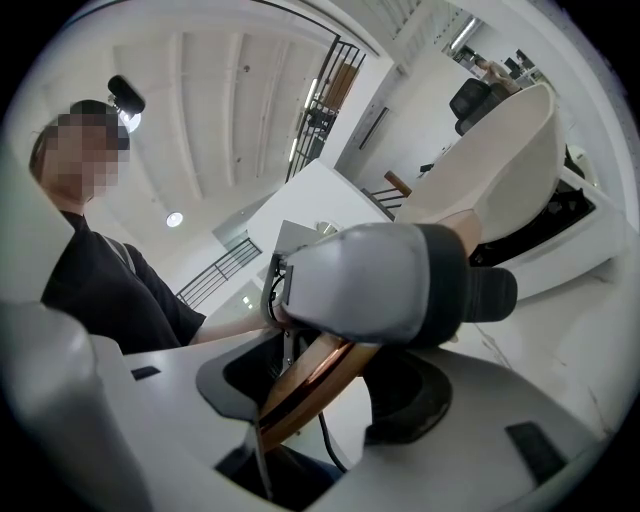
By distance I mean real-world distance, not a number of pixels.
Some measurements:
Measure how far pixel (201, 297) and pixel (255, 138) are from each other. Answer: 6.00 m
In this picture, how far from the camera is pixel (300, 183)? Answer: 2.25 m
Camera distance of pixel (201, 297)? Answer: 3.95 m
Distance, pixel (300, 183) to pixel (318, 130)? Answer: 2.08 m
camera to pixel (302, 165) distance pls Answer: 3.93 m
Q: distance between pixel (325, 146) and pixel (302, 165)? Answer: 1.13 m
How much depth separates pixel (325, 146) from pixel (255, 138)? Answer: 1.64 m
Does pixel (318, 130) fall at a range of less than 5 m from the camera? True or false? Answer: true
